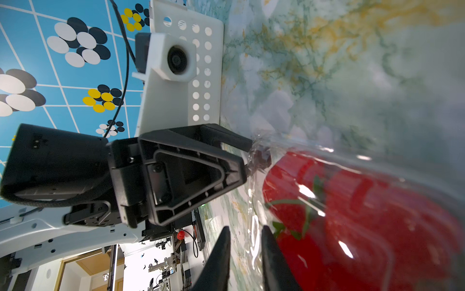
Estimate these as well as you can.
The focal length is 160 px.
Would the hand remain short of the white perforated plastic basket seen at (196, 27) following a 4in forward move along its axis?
Yes
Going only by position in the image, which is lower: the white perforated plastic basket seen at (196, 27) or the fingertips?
The fingertips
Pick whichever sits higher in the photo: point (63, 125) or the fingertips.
Point (63, 125)
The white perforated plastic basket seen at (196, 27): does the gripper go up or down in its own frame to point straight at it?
Up
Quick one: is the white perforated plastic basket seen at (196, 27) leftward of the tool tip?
Yes
